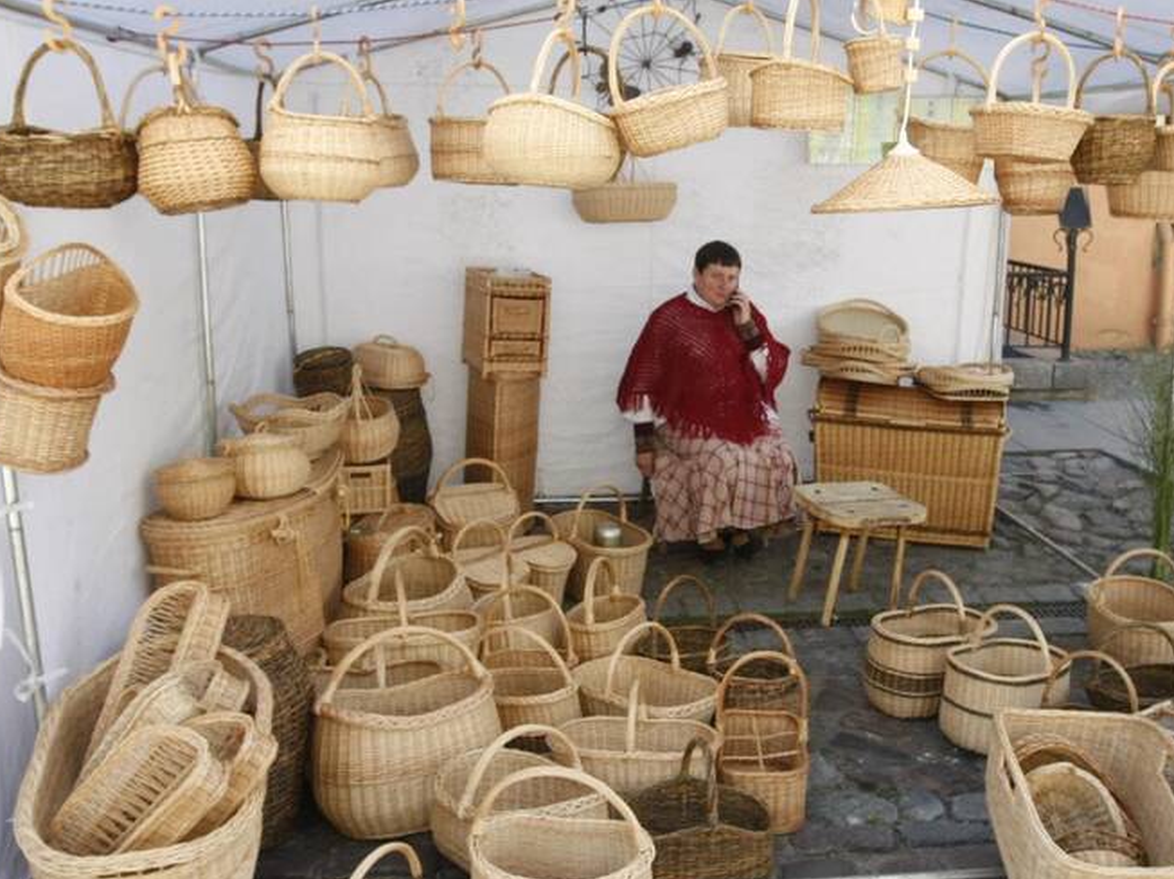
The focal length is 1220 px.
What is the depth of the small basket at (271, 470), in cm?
431.2
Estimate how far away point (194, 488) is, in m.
4.137
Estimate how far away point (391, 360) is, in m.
6.238
